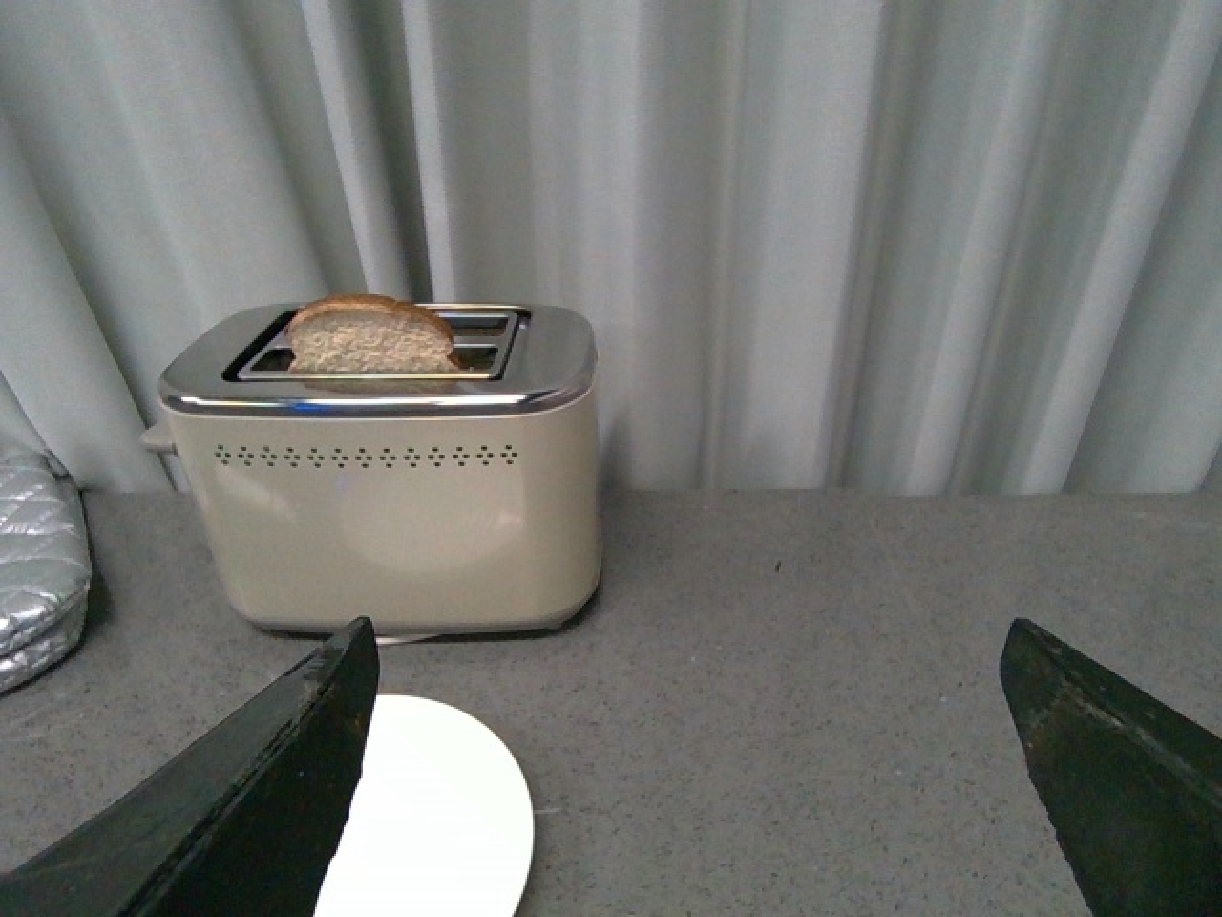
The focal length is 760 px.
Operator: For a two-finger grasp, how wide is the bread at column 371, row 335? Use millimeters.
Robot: 47
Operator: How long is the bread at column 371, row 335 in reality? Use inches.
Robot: 3.7
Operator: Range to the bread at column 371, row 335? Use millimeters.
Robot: 423
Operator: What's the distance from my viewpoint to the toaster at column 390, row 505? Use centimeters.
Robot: 44.1
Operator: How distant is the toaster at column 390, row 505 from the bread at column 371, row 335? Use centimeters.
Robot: 9.7
